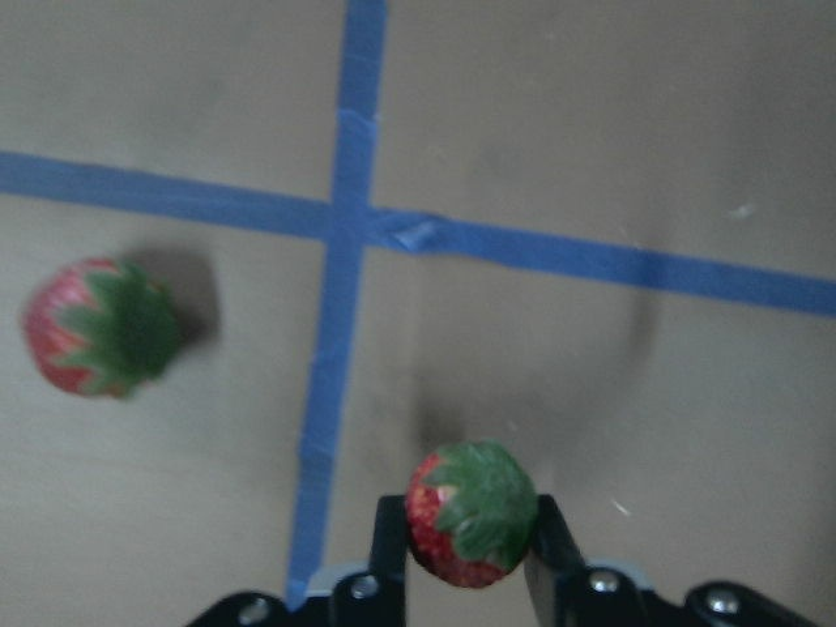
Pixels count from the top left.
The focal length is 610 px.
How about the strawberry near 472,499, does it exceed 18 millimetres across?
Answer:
Yes
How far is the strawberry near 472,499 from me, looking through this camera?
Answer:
0.135 metres from the camera.
